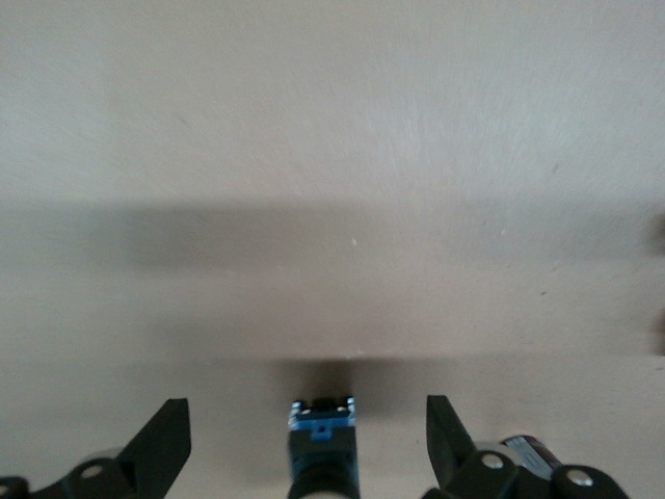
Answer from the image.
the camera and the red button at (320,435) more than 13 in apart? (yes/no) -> No
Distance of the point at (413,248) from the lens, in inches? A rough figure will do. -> 7 in, roughly.
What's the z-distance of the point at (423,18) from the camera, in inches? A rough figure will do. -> Looks like 6 in.
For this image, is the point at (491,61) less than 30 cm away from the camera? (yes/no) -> Yes
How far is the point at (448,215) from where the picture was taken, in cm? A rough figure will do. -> It's about 18 cm away.
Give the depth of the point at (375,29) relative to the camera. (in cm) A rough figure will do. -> Its depth is about 17 cm.
